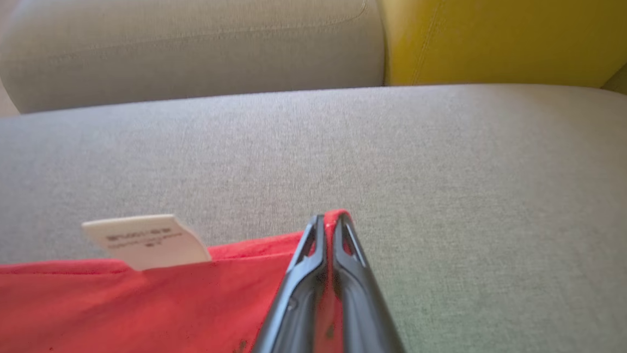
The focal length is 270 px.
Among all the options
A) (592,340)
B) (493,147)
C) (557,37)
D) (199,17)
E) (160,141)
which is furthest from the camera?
(199,17)

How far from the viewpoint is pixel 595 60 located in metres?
0.32

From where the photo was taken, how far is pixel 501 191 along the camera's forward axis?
0.18 metres

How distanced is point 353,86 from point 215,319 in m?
0.37

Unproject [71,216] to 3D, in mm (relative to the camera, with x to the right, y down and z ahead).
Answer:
(-175, 29, 195)

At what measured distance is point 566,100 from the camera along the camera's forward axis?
0.24 m

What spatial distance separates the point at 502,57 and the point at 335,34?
219 millimetres

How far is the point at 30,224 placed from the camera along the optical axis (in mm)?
194

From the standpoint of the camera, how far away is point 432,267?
15.2 centimetres

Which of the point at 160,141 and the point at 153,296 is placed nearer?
the point at 153,296

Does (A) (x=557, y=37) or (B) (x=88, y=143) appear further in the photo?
(A) (x=557, y=37)

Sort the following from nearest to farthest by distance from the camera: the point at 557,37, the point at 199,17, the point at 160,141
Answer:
the point at 160,141 → the point at 557,37 → the point at 199,17

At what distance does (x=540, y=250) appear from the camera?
0.15m

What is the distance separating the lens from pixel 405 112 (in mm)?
238

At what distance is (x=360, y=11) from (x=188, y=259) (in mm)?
401

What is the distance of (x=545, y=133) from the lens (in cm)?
21.3

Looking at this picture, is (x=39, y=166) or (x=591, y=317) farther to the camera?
(x=39, y=166)

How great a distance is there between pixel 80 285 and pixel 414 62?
41.5 cm

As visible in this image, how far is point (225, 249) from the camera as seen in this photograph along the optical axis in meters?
0.16

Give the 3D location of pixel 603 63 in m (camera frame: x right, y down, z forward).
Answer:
(0.368, -0.145, 0.320)

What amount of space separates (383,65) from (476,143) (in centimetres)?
26.0

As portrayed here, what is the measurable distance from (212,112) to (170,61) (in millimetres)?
192

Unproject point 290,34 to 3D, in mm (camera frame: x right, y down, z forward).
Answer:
(-32, -194, 386)
